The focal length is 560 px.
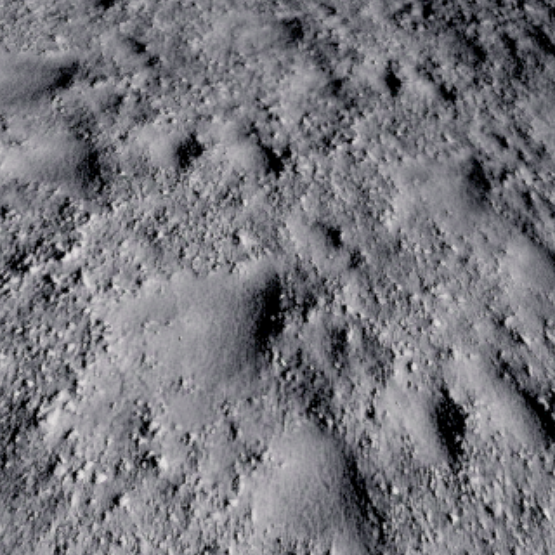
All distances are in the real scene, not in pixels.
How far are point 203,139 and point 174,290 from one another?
2340 millimetres

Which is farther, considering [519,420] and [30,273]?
[519,420]

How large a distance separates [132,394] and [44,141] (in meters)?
3.15

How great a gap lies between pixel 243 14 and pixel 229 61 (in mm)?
1597

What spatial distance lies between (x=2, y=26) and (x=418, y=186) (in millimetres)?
5986

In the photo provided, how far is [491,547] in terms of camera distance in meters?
4.67

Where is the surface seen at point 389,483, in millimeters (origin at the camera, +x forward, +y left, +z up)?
(4774, -917, -1602)

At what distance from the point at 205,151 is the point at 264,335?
2.60 metres

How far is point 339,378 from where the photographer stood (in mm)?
5240

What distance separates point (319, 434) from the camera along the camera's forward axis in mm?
4876

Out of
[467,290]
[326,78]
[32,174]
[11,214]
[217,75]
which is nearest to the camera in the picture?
[11,214]

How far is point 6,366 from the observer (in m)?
4.58

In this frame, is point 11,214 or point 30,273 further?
point 11,214

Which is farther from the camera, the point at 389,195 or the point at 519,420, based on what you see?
the point at 389,195

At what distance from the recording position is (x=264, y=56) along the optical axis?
27.3ft

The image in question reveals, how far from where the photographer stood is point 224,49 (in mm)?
8189

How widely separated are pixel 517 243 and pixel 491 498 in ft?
11.1

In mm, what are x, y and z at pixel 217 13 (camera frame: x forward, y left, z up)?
(8825, 1020, 4477)

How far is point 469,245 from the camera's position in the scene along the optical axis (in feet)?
22.3

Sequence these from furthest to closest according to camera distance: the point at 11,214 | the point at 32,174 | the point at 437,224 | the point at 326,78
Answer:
1. the point at 326,78
2. the point at 437,224
3. the point at 32,174
4. the point at 11,214

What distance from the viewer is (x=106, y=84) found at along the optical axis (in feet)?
23.1

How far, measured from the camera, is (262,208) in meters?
6.34

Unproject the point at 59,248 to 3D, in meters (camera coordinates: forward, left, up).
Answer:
(5.34, 2.01, 0.31)
